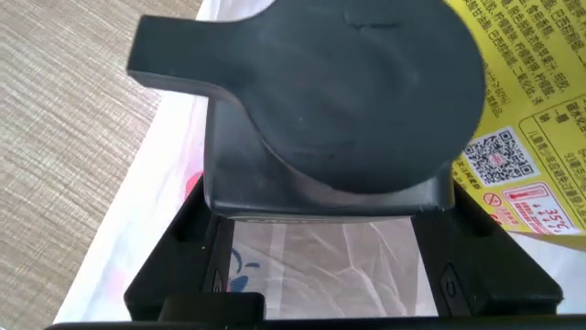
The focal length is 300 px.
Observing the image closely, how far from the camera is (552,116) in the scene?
0.107m

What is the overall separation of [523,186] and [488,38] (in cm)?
6.3

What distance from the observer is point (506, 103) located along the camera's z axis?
0.115 m

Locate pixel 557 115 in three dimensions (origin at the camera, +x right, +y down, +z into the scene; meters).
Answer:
(0.096, -0.018, 0.106)

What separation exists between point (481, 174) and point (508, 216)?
2.4cm

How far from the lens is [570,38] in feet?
0.315

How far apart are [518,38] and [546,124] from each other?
0.033 m

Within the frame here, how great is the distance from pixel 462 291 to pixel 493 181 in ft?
0.249

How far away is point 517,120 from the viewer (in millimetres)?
115

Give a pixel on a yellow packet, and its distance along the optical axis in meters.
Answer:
[522,119], 0.114 meters

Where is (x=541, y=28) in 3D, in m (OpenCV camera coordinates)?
(0.085, -0.046, 0.100)

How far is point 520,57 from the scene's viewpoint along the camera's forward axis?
10.6 cm

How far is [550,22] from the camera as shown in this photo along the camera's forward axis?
3.84 inches

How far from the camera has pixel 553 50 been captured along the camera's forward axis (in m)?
0.100

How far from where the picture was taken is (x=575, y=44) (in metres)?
0.096
